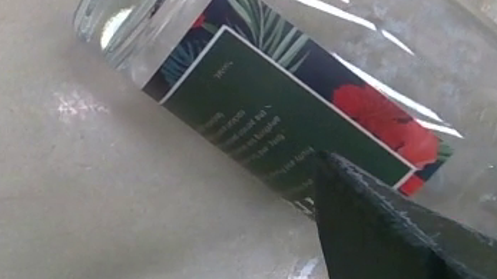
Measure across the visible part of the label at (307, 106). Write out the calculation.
Physical size ≈ 4.8 cm
Edge pixels: (256, 174), (341, 62)
Size in pixels = sqrt((341 - 256)^2 + (174 - 62)^2) = 141 px
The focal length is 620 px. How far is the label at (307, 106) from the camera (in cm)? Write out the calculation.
Distance from the camera = focal length * physical size / size in pixels = 620 * 4.8 / 141 = 21.1 cm
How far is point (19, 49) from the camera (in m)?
0.245
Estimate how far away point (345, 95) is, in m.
0.193
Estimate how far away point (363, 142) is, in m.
0.195
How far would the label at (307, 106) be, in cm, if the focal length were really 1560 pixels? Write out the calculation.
Distance from the camera = focal length * physical size / size in pixels = 1560 * 4.8 / 141 = 53.1 cm
